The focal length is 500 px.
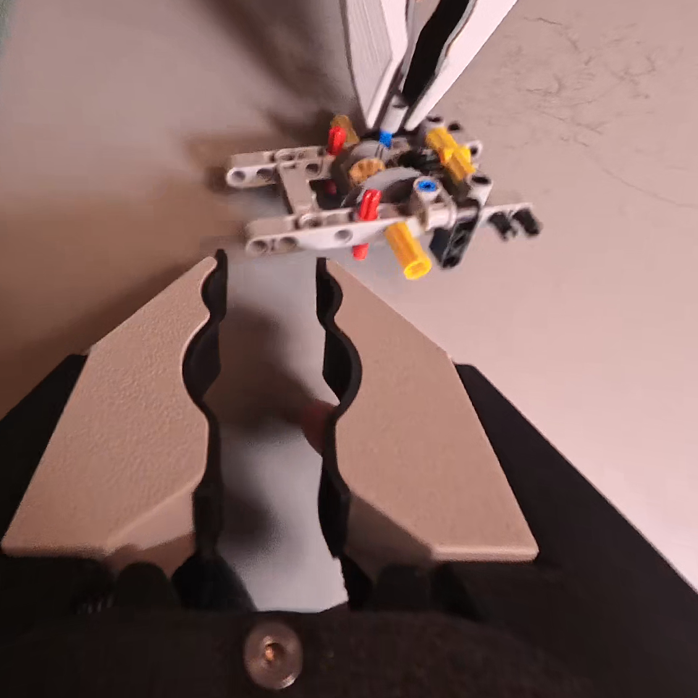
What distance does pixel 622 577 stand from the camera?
6.9cm

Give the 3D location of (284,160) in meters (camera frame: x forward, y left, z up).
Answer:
(0.152, 0.022, 0.060)

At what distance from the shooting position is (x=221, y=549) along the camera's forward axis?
148 millimetres

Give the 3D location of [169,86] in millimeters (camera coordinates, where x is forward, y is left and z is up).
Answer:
(162, 65, 94)

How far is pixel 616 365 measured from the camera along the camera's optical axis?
186mm

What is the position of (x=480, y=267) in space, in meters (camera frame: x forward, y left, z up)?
(0.180, -0.043, 0.030)

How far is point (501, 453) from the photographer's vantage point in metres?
0.082

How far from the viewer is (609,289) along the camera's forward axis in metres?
0.190

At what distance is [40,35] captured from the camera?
0.153 m

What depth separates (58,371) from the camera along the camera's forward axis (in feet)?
0.277

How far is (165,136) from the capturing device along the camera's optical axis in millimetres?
160

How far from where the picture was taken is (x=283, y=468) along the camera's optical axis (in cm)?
15.5
